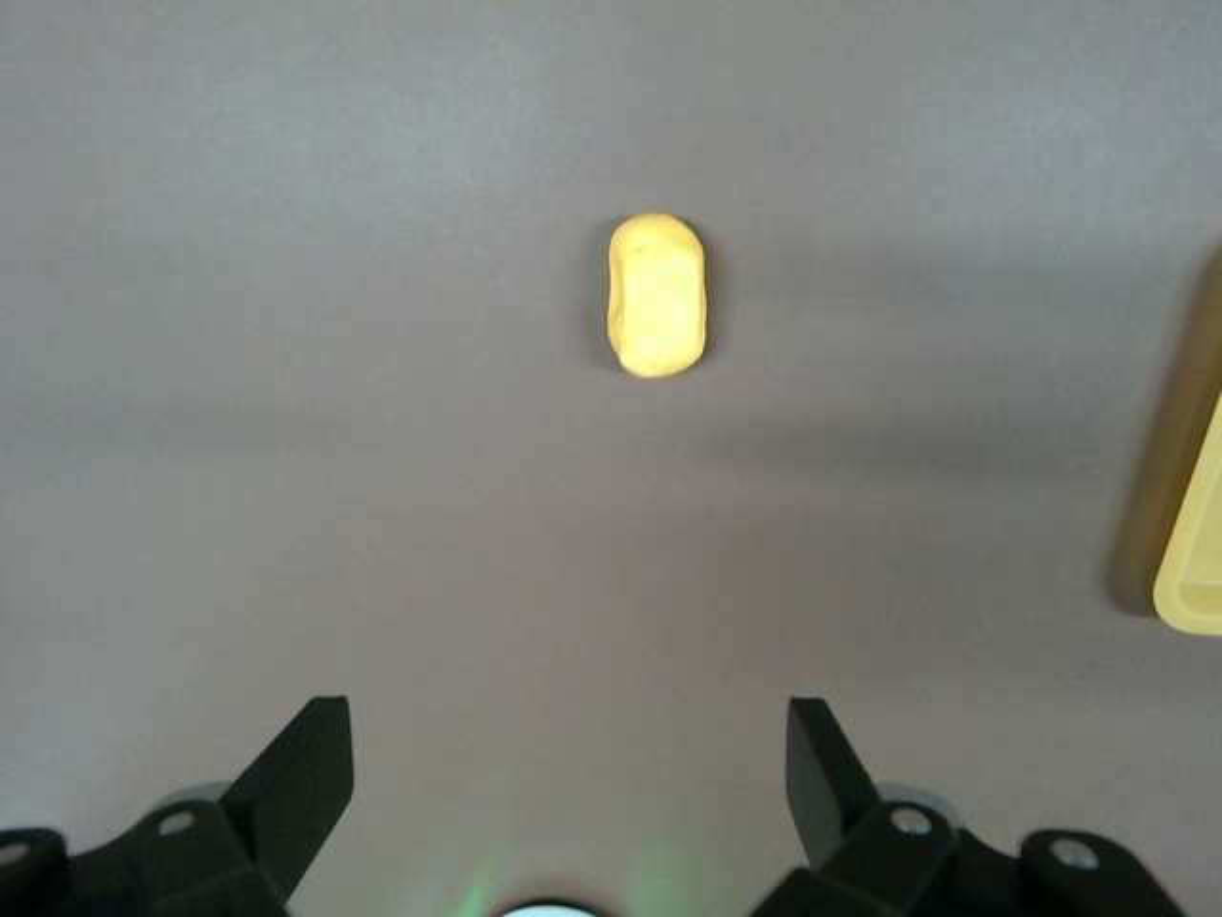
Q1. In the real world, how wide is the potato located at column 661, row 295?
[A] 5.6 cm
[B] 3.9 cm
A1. A

